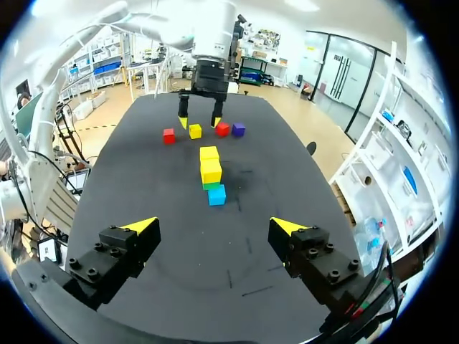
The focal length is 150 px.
### Compute the norm of the vector from the red cube near x=168, y=134 to the yellow cube near x=211, y=168.
0.215 meters

### How wide should I open the fingers to get around the end blue cube near x=217, y=195?
0.032 meters

### Judging by the image, how wide do you think the yellow cube near x=211, y=168 is?
0.033 meters

